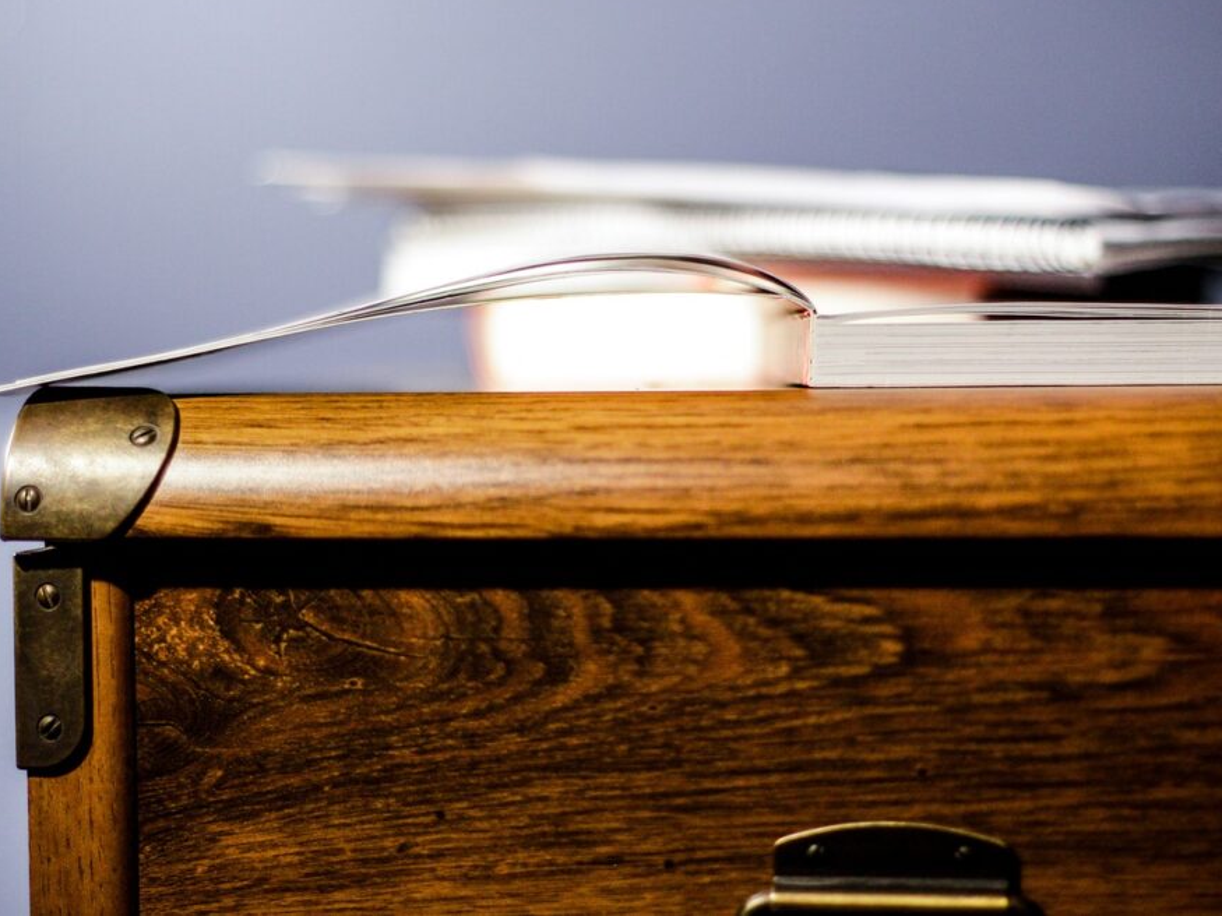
- What depth does the camera see the brass latch at, in cm?
- 28.9 cm.
- Measure longest side of the brass latch. Measure in cm.
- 6.6 cm.
